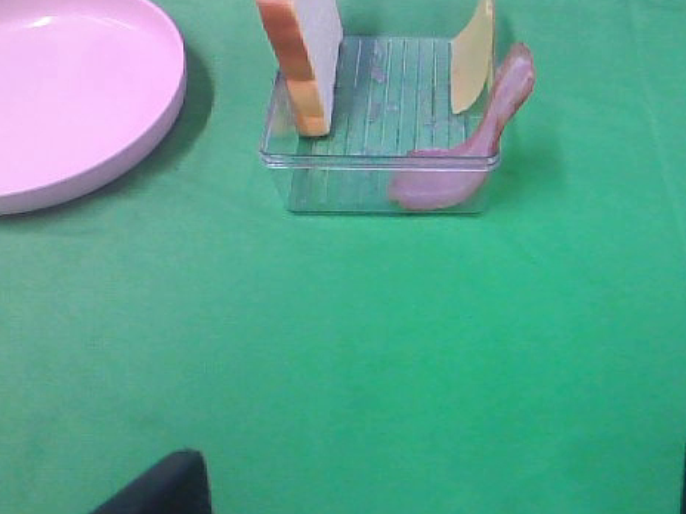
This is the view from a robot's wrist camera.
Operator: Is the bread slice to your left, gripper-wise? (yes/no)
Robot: yes
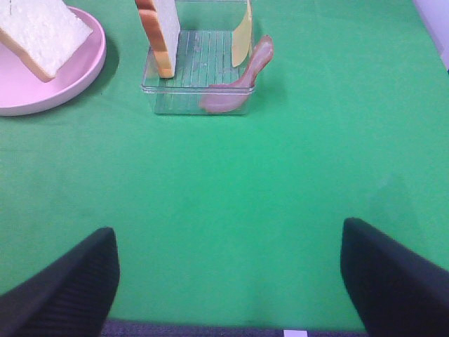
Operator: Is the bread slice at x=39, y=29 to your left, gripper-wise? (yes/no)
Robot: yes
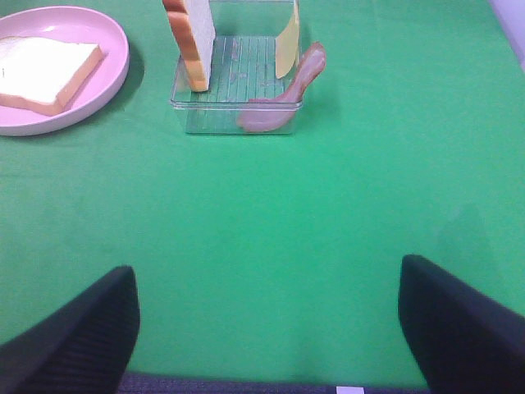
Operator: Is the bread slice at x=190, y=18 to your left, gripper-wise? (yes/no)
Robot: yes
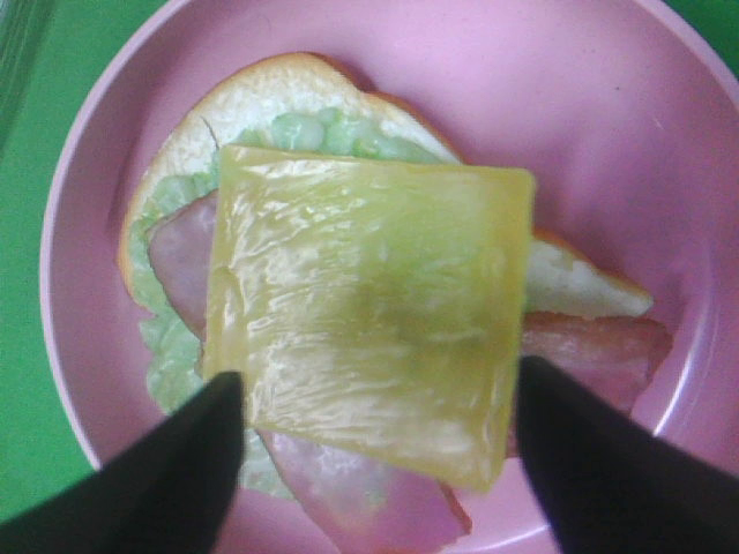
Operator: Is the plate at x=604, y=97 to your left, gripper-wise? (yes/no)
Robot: no
